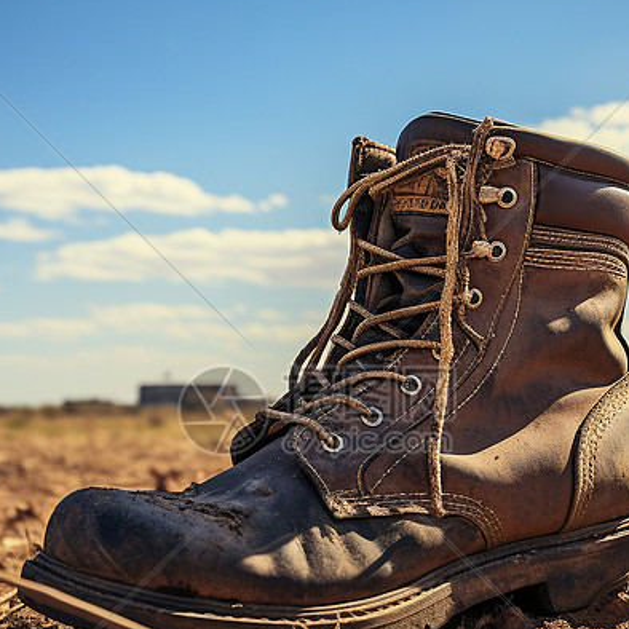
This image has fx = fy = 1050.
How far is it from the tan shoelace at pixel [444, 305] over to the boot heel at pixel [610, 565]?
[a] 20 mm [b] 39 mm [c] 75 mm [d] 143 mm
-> d
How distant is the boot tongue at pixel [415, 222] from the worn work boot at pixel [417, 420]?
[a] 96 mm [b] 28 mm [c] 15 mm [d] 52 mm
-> a
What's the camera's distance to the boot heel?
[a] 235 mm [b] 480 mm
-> b
